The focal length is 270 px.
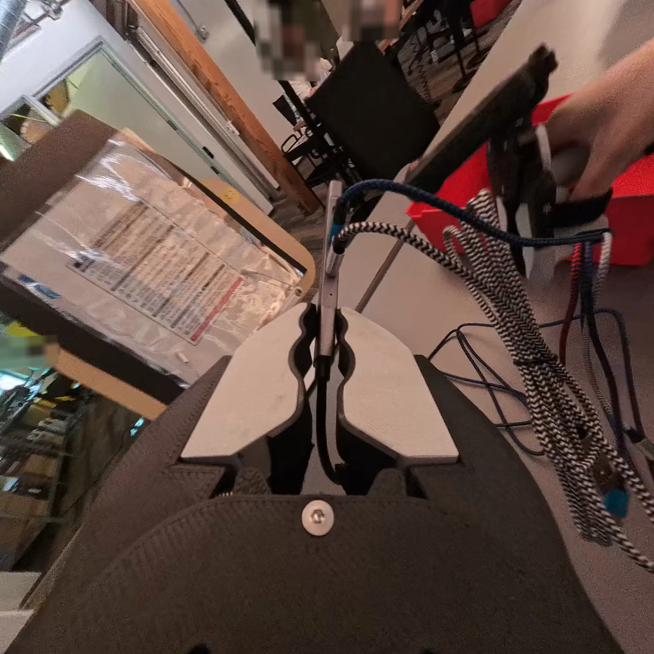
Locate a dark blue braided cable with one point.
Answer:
(408, 192)

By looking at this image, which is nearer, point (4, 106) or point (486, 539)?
point (486, 539)

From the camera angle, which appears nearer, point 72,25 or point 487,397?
point 487,397

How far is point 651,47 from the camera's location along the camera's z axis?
6.87 inches

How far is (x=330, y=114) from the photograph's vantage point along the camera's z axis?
83.7cm

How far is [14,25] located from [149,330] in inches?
146.85

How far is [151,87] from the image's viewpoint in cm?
310.4

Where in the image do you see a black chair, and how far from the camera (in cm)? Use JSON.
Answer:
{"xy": [368, 117], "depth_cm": 90.6}

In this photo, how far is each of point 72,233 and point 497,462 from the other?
1.561 ft

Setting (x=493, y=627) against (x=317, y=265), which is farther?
(x=317, y=265)

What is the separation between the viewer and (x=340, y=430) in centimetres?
7.4

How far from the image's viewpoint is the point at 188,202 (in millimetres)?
395

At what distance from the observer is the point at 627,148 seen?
192 mm

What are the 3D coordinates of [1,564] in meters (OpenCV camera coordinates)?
(-2.707, 1.979, 2.282)

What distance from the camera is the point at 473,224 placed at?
0.440 ft

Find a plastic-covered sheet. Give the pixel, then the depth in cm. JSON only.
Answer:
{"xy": [159, 248], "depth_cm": 38.0}

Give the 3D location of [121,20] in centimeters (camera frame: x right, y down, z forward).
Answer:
(-220.3, -328.3, 294.0)

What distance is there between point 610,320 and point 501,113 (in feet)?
0.78

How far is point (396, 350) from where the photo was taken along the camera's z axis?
97 millimetres

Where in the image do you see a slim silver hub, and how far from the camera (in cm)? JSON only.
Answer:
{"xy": [329, 283], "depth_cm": 12.8}

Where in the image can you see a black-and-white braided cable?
(400,233)

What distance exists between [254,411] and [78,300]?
401 millimetres
